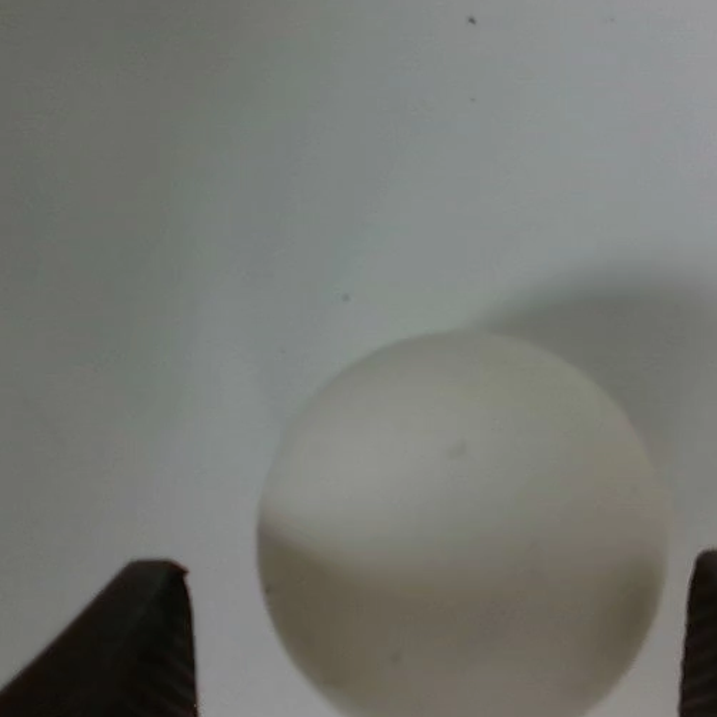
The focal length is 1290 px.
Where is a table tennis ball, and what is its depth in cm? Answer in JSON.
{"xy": [463, 512], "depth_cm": 11.1}
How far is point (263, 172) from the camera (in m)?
0.147
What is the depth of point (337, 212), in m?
0.147
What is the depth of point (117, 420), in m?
0.148
